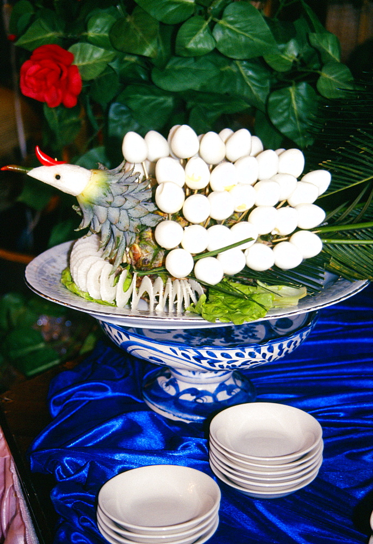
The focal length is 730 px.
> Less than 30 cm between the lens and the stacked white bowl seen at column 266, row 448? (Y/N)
N
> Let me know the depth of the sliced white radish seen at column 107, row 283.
93.0 cm
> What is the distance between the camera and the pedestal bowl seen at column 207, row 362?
91.2 cm
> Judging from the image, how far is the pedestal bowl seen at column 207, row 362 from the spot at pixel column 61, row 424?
22.3 cm
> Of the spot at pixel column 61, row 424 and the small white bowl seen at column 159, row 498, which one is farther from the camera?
the spot at pixel column 61, row 424
